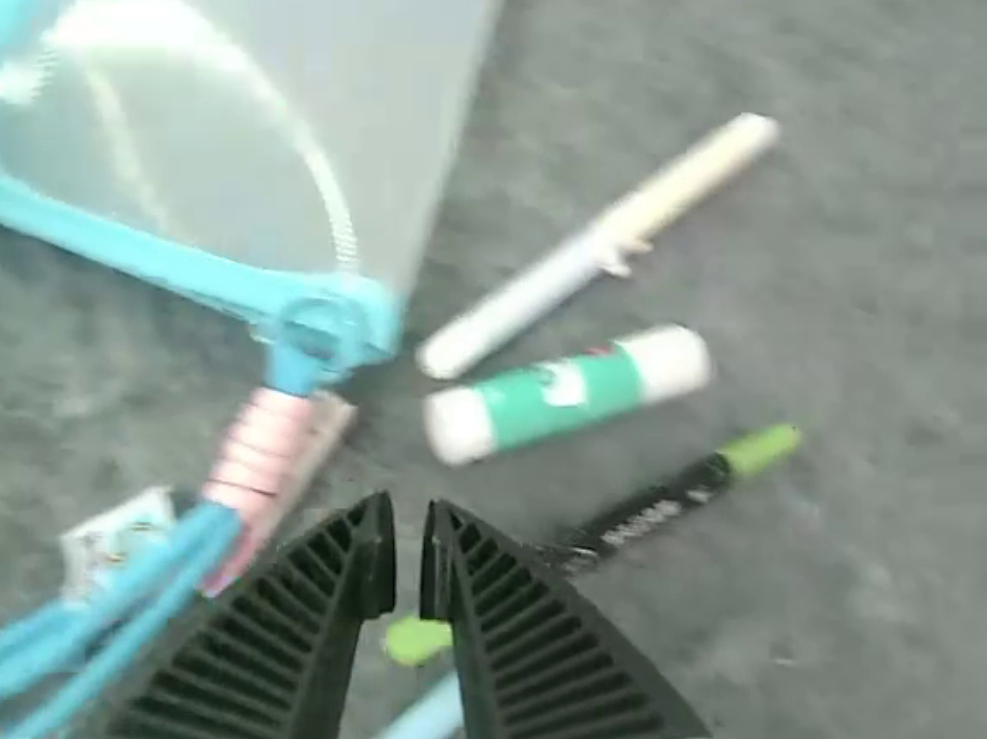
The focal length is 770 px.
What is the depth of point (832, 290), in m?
0.251
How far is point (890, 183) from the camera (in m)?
0.263
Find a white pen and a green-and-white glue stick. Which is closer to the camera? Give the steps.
White pen: at (629, 224), depth ≈ 23.7 cm
Green-and-white glue stick: at (514, 408), depth ≈ 20.8 cm
Comparison: 20.8 < 23.7
Closer to the camera: green-and-white glue stick
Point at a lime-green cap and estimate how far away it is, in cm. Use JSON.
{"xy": [760, 449], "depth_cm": 23.3}
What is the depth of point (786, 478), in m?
0.236
